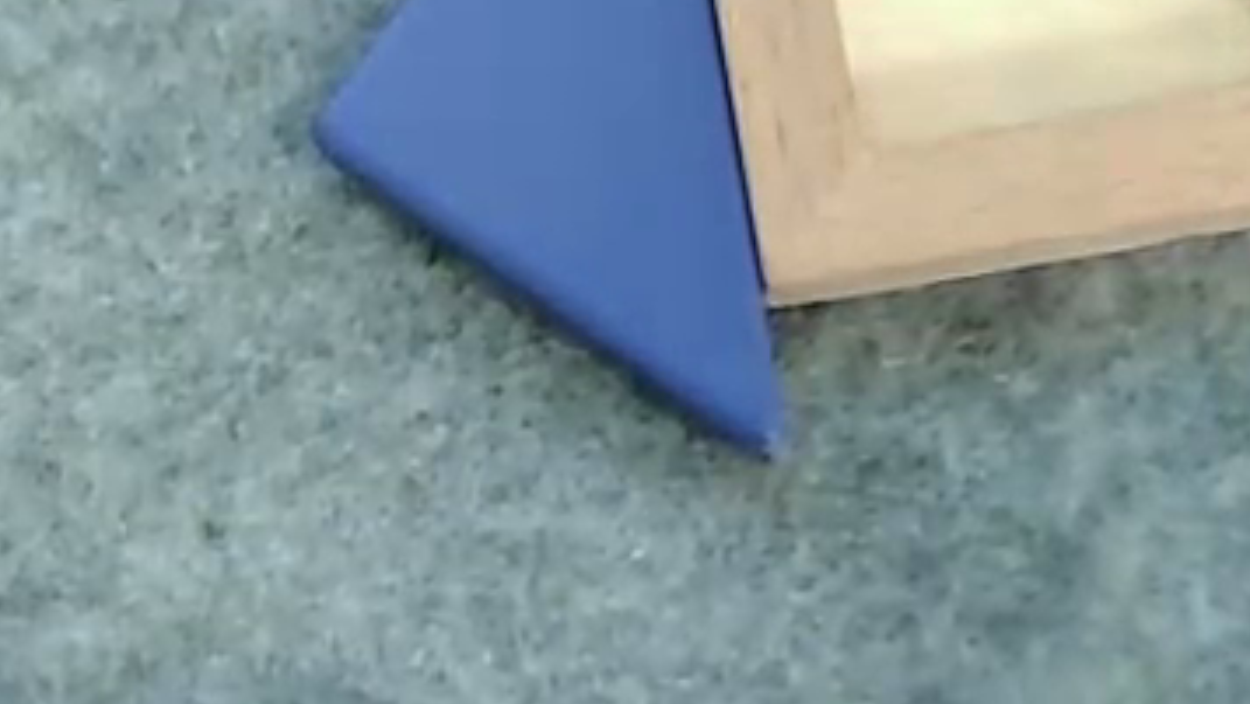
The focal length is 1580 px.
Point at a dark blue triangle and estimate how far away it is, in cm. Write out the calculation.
Position in the image: (596, 113)
Edges: (326, 152), (726, 82)
Size in the image = sqrt((726 - 326)^2 + (152 - 82)^2) = 406 px
Actual size: about 3.3 cm
Depth = focal length * actual size / size in the image = 1580 * 3.3 / 406 = 12.8 cm
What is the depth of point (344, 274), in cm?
13.7
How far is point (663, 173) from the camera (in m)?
0.13
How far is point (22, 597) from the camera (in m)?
0.14
